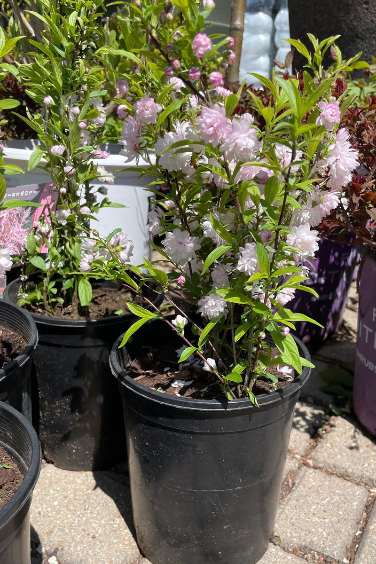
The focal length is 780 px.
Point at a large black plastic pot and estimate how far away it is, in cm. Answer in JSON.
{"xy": [78, 391], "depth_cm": 104.4}
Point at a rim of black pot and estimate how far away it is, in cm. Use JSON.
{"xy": [208, 403], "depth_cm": 82.9}
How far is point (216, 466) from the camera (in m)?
0.857
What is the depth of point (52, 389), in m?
1.046
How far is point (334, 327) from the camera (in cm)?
149.8
